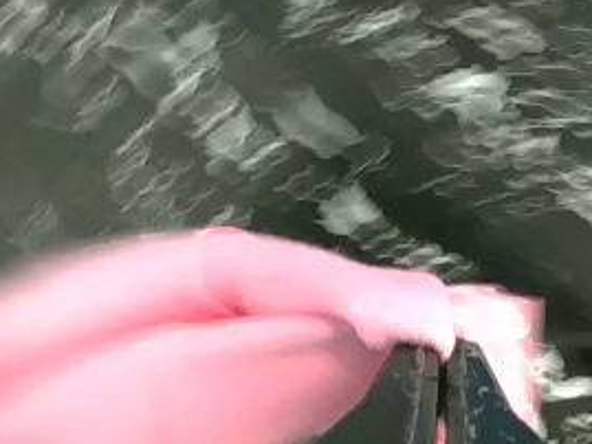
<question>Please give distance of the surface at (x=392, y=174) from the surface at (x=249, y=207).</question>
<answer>0.096 meters</answer>
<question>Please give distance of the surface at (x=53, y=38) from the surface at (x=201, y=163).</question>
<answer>0.137 meters</answer>
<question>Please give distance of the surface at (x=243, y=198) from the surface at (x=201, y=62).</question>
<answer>0.105 meters</answer>
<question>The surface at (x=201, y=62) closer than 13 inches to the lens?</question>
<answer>no</answer>
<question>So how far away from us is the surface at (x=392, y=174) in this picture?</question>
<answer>0.575 meters</answer>
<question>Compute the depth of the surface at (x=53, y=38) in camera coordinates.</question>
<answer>0.621 meters</answer>
